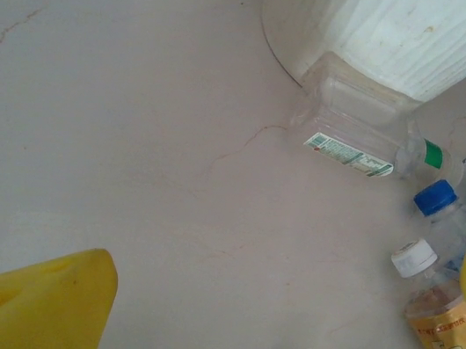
> Does moving the gripper forward 7 cm result in the fingertips passing the white label? Return a boolean.
false
> Which way along the left-right axis of the frame is the hand from the white label?
left
